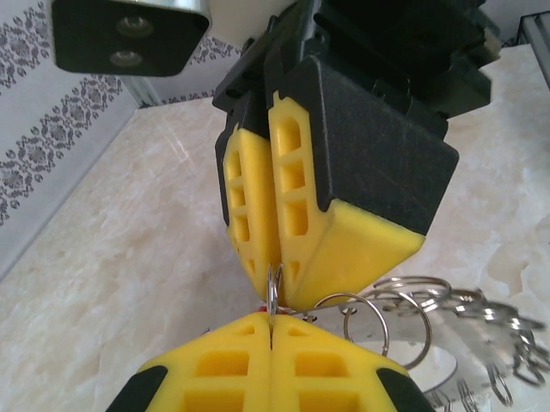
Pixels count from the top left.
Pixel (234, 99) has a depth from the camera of 13.7 centimeters.
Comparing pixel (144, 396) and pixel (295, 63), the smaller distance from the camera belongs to pixel (144, 396).
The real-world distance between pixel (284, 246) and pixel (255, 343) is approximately 3.2 centimeters.
